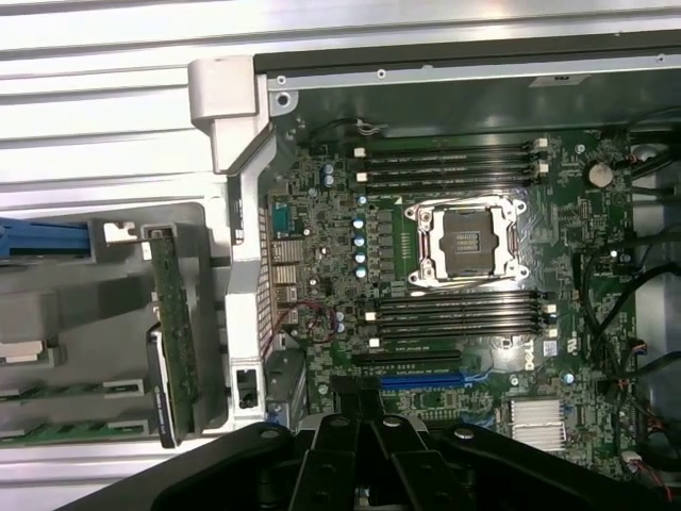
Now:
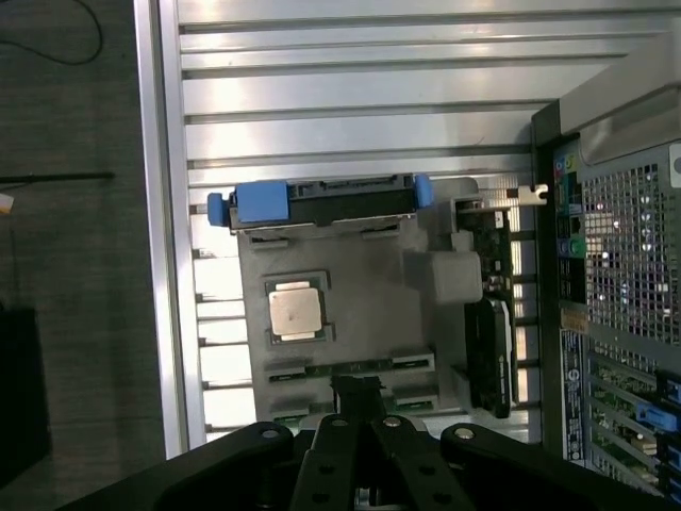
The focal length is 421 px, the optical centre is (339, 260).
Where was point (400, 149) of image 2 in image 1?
[132, 175]
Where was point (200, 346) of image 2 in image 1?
out of view
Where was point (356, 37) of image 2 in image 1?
[90, 66]
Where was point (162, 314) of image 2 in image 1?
out of view
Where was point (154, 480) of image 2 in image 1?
on the gripper
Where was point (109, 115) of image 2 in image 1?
hidden
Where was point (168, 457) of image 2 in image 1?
out of view
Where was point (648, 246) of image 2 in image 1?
hidden
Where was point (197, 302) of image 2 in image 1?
out of view
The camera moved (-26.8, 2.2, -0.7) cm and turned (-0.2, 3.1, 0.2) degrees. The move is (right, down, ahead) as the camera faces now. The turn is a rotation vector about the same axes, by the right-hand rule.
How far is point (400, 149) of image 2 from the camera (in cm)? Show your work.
Match in image 1: (132, 175)
Lens distortion: small
Corrected for the turn = (132, 175) rotated by (0.2, -3.1, -0.2) degrees = (102, 172)
Parallax in x = 102 − 400 = -298 px
Pixels from centre = 102 − 339 = -237 px
Depth = (focal length × move right − pixels from centre × move ahead) / parallax = (421 × (-26.8) − (-237) × (-0.7)) / (-298) = (-11282.8 − 165.9) / (-298) = -11448.7 / (-298) = 38.4 cm
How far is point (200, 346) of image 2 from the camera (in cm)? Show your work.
Match in image 1: out of view, so can't triangulate
Estimated depth ≈ 38.0 cm
